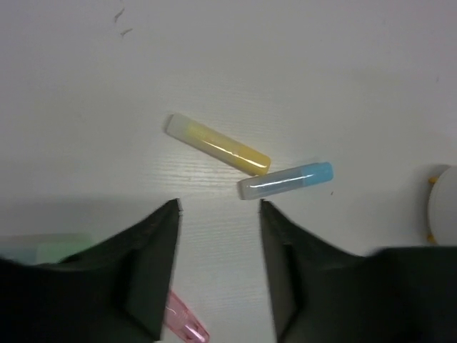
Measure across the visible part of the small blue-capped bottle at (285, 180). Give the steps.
Real size ≈ 2.4 cm
Edges: (283, 170), (288, 190)
Size in the image = sqrt((288 - 283)^2 + (190 - 170)^2) = 21 px
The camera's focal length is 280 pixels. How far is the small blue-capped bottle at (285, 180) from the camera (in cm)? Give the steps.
Depth = focal length * real size / size in the image = 280 * 2.4 / 21 = 32.0 cm
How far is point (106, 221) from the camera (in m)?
0.266
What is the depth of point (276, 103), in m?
0.336
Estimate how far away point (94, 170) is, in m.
0.264
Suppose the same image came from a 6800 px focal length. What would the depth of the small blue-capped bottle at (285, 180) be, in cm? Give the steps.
Depth = focal length * real size / size in the image = 6800 * 2.4 / 21 = 777.1 cm
